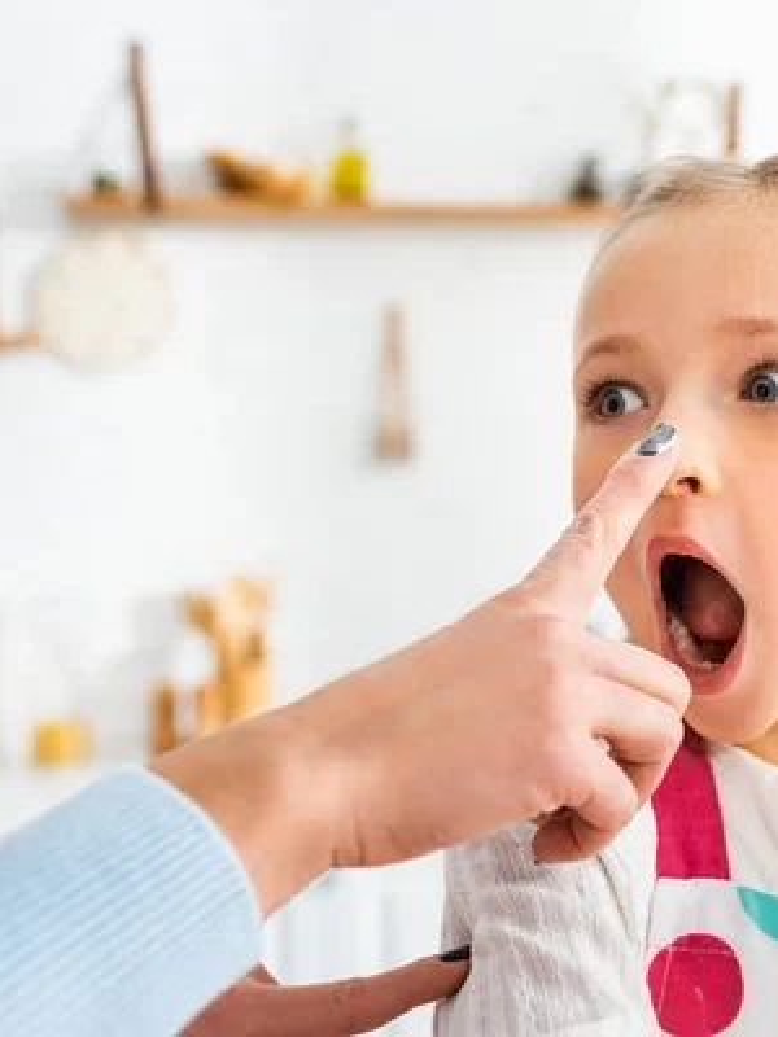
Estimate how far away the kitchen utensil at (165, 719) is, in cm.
292.2
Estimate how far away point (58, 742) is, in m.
2.89
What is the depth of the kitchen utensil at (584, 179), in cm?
300.2
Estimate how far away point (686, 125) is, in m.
3.03
